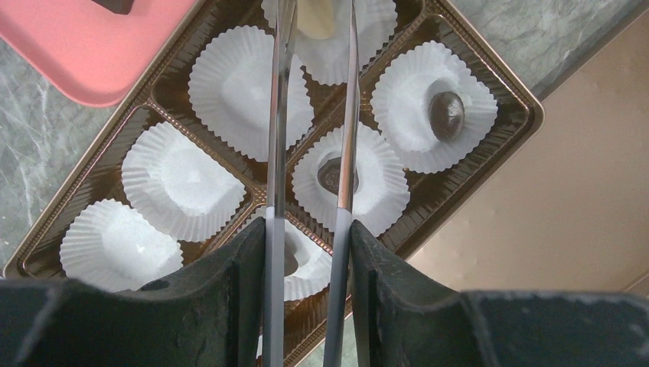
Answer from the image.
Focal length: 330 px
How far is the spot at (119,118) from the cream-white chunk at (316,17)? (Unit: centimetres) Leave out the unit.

14.2

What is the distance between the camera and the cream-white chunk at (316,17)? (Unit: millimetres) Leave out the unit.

219

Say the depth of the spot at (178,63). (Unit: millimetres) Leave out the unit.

206

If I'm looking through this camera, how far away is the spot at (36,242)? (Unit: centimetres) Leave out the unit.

22.4

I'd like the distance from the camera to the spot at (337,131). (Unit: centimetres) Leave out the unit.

23.4

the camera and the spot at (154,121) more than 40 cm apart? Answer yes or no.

no

